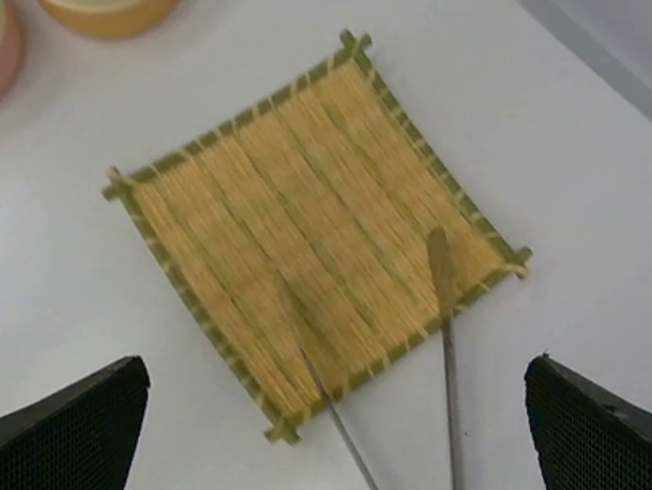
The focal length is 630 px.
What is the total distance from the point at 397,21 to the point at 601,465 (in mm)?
457

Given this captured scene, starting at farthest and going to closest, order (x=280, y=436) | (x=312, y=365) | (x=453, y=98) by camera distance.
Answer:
(x=453, y=98)
(x=312, y=365)
(x=280, y=436)

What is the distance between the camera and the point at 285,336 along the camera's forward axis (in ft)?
1.422

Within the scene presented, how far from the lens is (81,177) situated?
0.460m

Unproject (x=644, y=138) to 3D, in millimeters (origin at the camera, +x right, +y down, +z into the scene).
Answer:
(255, -85, 498)

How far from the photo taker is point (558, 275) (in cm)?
46.4

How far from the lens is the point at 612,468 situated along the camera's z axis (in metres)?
0.101

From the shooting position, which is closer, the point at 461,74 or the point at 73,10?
the point at 73,10

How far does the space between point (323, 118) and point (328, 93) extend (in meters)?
0.019

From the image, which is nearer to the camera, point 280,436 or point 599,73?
point 280,436

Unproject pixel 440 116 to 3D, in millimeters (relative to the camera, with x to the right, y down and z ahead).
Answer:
(89, -99, 490)

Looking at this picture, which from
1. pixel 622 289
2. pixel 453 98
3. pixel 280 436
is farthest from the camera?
pixel 453 98

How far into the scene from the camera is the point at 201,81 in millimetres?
485

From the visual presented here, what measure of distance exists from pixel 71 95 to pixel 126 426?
39.8 centimetres

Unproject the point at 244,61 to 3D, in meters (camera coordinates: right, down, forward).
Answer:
(-0.061, -0.139, 0.492)

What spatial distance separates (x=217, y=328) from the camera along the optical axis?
430mm

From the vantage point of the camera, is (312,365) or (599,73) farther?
(599,73)

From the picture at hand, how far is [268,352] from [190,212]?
11.3 centimetres

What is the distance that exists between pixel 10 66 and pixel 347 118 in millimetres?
243

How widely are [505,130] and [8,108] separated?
1.215 feet

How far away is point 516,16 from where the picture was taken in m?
0.519

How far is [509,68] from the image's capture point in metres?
0.506

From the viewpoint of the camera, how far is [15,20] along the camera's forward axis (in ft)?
1.525
